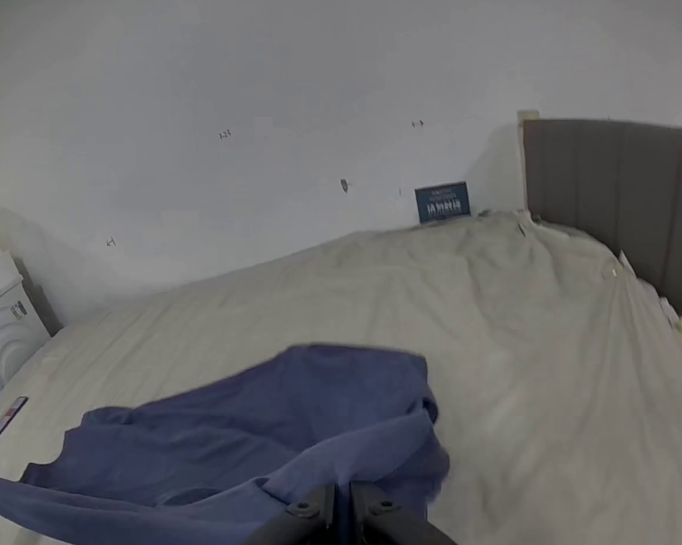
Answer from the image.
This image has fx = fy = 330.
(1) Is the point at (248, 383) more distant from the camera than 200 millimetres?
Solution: yes
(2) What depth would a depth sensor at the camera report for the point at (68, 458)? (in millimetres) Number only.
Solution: 377
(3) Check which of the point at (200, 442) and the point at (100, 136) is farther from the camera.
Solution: point at (100, 136)
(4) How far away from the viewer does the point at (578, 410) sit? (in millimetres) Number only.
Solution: 286
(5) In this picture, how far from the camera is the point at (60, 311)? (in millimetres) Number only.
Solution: 1347
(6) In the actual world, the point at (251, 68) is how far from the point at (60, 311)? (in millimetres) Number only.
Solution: 1485
